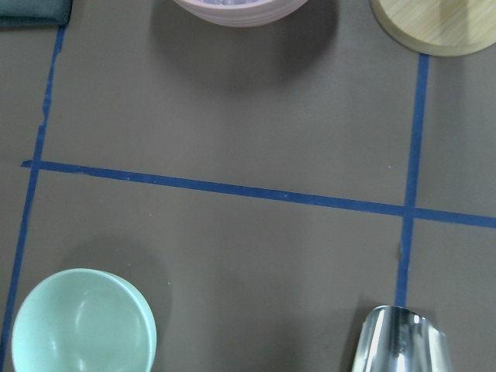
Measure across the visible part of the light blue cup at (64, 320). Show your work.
Physical size ≈ 12.8 cm
Edges: (15, 320), (153, 320)
Size in the image = 153 − 15 = 138 px
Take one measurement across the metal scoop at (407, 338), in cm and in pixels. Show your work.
Physical size ≈ 7.9 cm
Edges: (359, 338), (446, 338)
Size in the image = 446 − 359 = 87 px
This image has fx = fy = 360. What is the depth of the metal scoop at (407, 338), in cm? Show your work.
Depth = focal length × physical size / size in the image = 360 × 7.9 / 87 = 32.7 cm
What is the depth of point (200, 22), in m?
0.39
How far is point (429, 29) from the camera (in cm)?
34.7
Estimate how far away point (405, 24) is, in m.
0.35
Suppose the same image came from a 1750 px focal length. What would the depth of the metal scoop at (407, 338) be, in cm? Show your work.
Depth = focal length × physical size / size in the image = 1750 × 7.9 / 87 = 158.9 cm
